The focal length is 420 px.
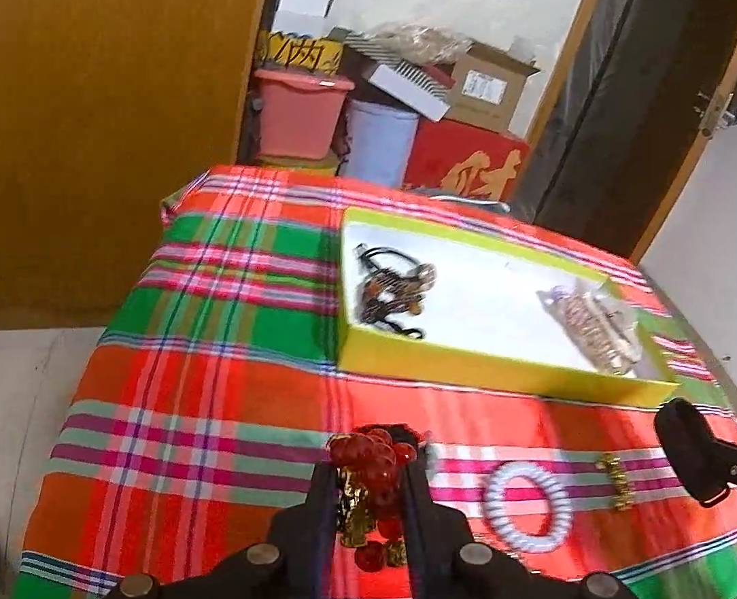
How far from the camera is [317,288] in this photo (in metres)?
0.29

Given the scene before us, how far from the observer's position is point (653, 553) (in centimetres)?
17.8

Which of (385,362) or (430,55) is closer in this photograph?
(385,362)

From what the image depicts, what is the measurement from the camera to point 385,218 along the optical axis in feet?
1.13

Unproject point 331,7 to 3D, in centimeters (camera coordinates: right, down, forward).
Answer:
(-8.9, -72.2, 83.6)

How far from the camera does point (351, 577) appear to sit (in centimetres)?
14.6

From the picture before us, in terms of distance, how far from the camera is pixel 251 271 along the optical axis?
0.29 metres

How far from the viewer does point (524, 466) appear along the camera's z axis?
0.21 metres

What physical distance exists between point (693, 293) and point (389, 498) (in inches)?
83.29

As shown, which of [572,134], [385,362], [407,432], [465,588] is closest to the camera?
[465,588]

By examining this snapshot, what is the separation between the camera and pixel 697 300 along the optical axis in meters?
1.53

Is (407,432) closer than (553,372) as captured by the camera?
Yes

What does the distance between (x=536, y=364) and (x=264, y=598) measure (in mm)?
219

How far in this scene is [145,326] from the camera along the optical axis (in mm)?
226

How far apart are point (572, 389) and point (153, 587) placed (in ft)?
0.90

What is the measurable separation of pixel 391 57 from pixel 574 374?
0.91 metres

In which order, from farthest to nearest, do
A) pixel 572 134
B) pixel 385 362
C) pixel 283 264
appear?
pixel 572 134
pixel 283 264
pixel 385 362

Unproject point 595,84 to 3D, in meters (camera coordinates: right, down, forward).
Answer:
(0.996, -1.013, 1.507)

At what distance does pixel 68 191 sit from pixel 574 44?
59.26 inches

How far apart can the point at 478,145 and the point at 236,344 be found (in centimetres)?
113.0

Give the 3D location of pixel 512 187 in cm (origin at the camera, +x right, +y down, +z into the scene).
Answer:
(47.2, -38.5, 130.6)

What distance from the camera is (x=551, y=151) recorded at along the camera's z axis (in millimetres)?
1712

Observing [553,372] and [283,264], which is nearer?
[553,372]
